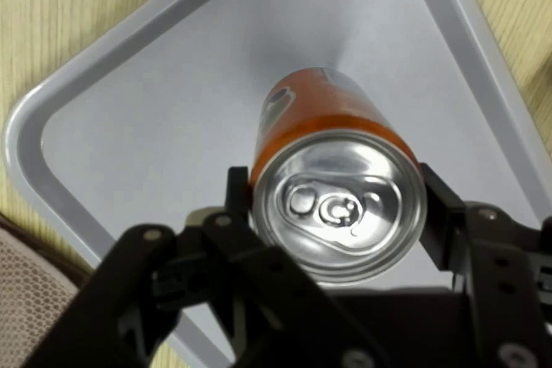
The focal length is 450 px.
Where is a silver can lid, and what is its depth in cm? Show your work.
Position in the image: (338, 196)
Edges: (278, 153), (406, 252)
Size in the image = sqrt((406 - 278)^2 + (252 - 153)^2) = 162 px
True size ≈ 5.3 cm
Distance from the camera = focal length * true size / size in the image = 450 * 5.3 / 162 = 14.7 cm
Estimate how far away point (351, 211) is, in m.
0.146
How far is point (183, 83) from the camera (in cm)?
28.7
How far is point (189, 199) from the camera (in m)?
0.321
